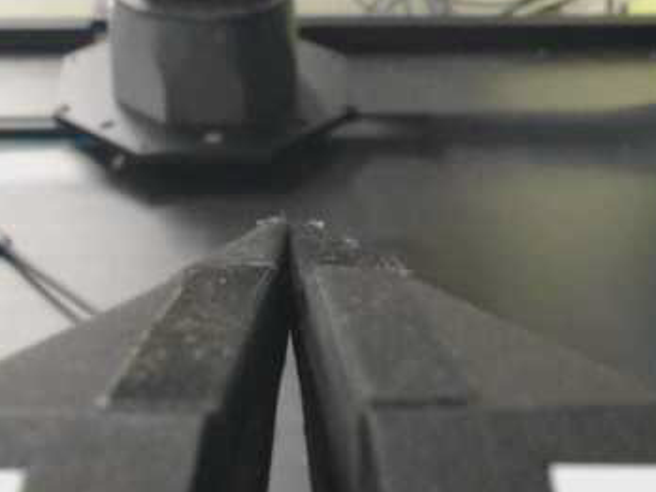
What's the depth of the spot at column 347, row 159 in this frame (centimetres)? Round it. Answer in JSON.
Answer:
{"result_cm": 76}
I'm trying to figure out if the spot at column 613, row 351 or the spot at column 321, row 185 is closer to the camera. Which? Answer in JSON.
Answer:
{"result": "spot at column 613, row 351"}
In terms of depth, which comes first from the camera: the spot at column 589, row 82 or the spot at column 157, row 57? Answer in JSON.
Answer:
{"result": "spot at column 157, row 57"}
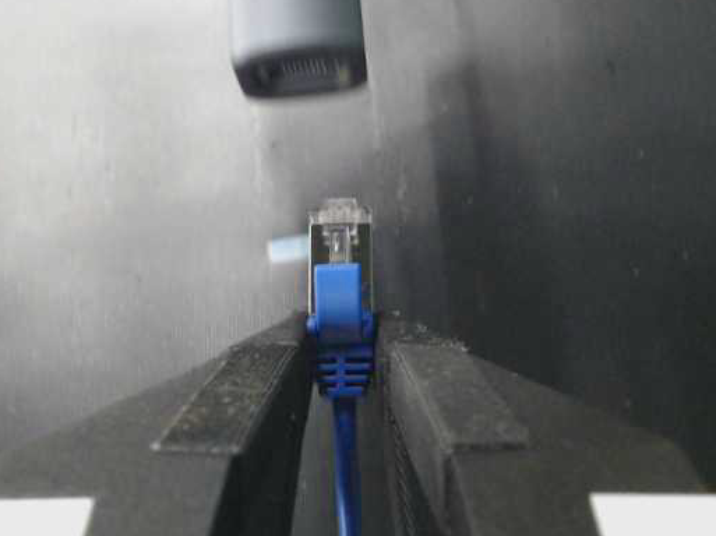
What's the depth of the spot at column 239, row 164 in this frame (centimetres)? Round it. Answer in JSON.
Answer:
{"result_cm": 25}
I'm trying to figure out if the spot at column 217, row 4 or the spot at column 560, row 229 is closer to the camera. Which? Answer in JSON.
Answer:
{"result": "spot at column 560, row 229"}
